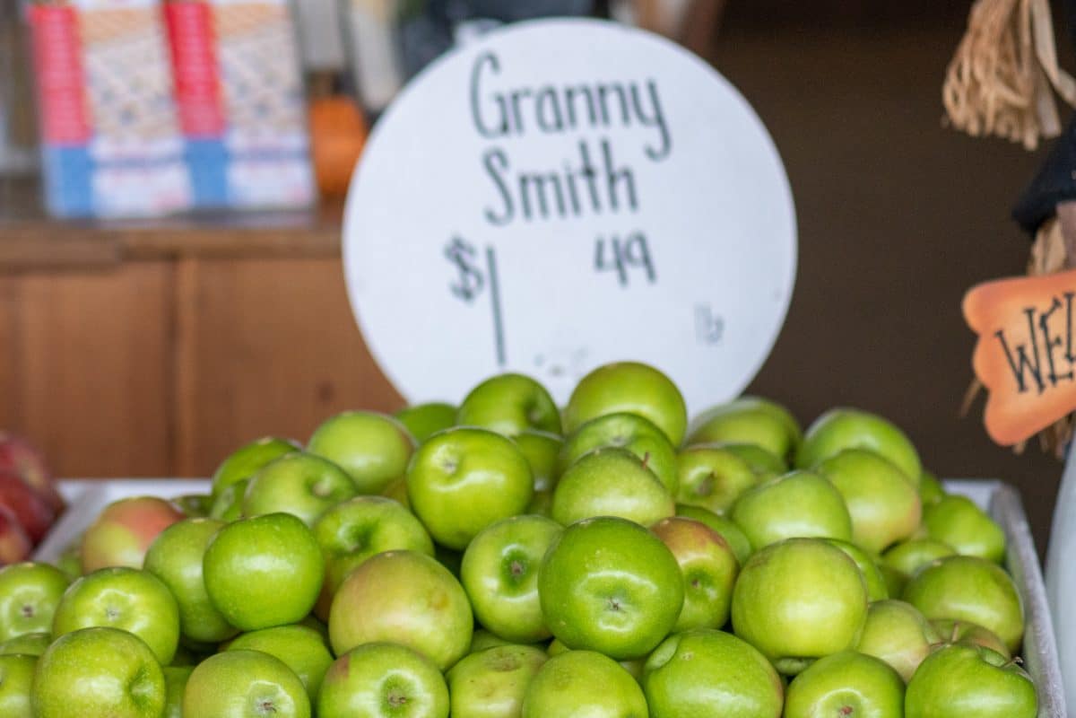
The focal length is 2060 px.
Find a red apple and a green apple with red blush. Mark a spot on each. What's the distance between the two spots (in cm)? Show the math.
Red apple: at (125, 532), depth ≈ 121.4 cm
Green apple with red blush: at (403, 608), depth ≈ 105.5 cm
Difference across the image ≈ 17.5 cm
Depth difference = 121.4 - 105.5 = 15.9 cm
Straight-line distance = √(difference across the image² + depth difference²) = √(17.5² + 15.9²) = 23.6 cm
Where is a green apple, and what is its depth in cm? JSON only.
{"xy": [610, 588], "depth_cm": 103.4}
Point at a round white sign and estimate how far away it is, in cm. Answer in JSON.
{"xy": [569, 216], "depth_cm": 147.9}
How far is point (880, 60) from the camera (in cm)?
195.7
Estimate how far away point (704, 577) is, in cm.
110.2
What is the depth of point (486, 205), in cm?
147.3
